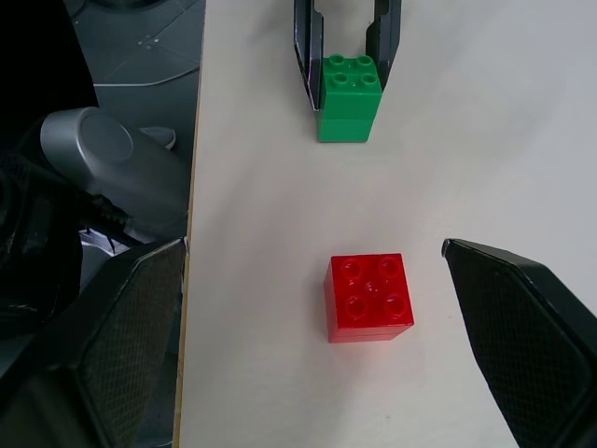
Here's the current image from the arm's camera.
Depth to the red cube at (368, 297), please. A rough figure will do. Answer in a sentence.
From the lens, the red cube at (368, 297) is about 146 millimetres away.

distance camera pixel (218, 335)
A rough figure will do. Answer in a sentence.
In this image, the depth of pixel (218, 335) is roughly 170 millimetres.

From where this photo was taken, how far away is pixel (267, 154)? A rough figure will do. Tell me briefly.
The distance from the camera to pixel (267, 154) is 220 millimetres.

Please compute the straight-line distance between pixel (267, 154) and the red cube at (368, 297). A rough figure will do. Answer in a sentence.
The real-world distance between pixel (267, 154) and the red cube at (368, 297) is approximately 112 millimetres.

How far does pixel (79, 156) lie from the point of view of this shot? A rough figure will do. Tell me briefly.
The camera depth at pixel (79, 156) is 347 millimetres.

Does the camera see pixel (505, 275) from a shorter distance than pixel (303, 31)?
Yes.

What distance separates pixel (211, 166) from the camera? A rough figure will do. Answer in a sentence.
In this image, the depth of pixel (211, 166) is roughly 214 millimetres.

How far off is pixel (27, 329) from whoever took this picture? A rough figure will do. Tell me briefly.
From the lens, pixel (27, 329) is about 291 millimetres away.

